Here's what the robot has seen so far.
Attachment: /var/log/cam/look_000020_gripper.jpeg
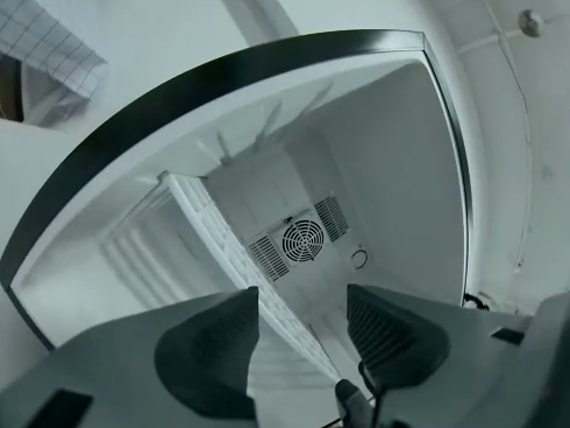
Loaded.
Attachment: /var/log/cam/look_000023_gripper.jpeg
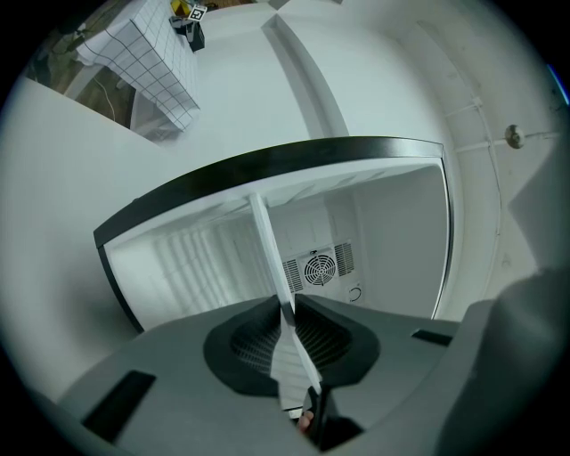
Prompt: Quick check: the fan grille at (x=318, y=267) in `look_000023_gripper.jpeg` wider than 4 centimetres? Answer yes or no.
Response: Yes

